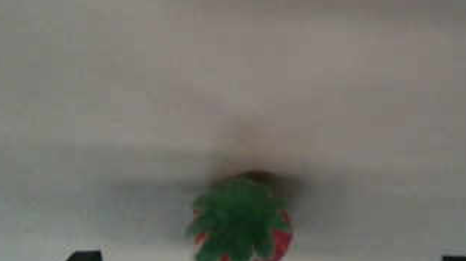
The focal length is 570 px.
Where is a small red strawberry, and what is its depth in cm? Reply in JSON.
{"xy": [241, 229], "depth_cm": 16.7}
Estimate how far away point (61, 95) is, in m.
0.170
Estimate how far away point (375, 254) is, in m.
0.202
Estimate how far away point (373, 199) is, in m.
0.192
